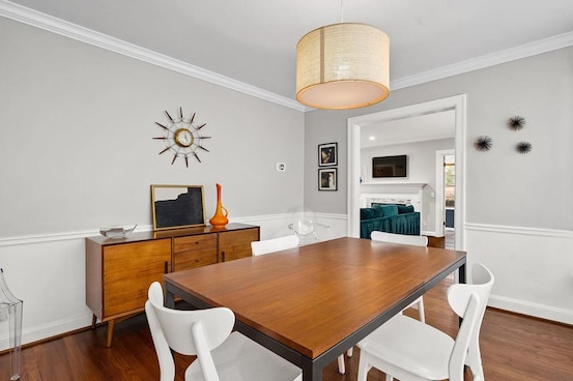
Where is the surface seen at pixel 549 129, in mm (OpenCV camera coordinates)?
(2373, -546, 2534)

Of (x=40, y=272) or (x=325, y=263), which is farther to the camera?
(x=40, y=272)

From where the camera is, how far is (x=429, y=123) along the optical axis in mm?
5714

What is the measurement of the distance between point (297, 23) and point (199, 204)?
2.02 meters

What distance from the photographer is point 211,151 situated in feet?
11.2

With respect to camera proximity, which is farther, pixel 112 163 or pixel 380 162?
pixel 380 162

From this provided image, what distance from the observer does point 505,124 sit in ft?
9.09

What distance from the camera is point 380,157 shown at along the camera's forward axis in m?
8.25

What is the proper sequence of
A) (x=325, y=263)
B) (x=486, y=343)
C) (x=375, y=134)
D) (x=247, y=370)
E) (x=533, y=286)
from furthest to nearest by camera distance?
(x=375, y=134) > (x=533, y=286) > (x=486, y=343) > (x=325, y=263) > (x=247, y=370)

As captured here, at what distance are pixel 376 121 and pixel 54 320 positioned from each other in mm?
3837

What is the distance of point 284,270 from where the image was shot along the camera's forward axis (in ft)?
5.03

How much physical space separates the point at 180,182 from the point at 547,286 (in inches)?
145

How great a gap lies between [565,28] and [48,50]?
4.19 metres

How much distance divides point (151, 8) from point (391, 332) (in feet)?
8.76

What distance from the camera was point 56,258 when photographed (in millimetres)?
2429

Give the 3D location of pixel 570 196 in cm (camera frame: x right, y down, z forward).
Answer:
(248, 5, 244)

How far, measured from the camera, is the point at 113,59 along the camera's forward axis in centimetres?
273

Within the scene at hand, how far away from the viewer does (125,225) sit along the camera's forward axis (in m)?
2.78

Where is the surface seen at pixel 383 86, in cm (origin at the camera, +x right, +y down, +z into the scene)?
(51, -54, 152)

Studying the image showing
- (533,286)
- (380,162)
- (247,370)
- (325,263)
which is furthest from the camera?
(380,162)

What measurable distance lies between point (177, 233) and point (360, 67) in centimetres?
212

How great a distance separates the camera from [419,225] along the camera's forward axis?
22.5 feet

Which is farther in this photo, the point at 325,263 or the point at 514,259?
the point at 514,259
